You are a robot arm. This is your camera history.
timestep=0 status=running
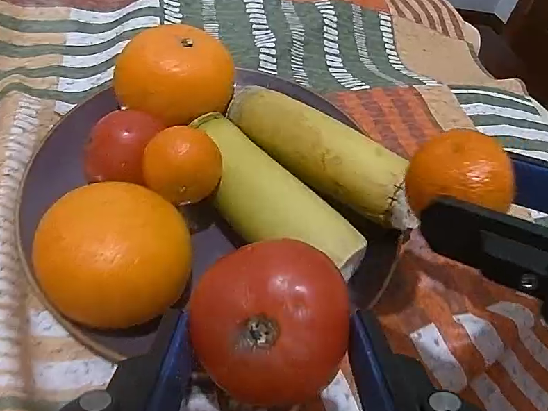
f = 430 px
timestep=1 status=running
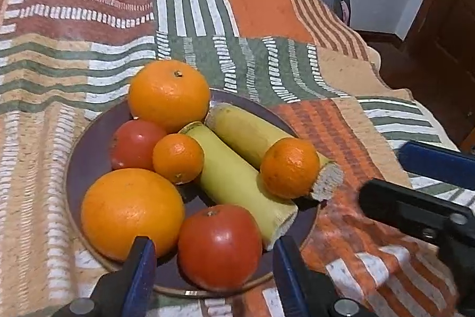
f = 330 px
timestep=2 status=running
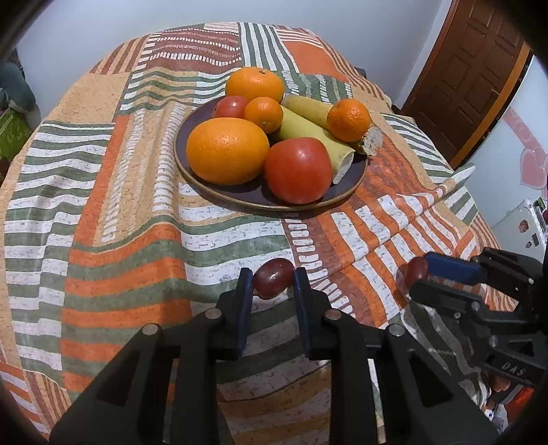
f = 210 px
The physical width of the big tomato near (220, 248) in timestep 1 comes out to 47 millimeters.
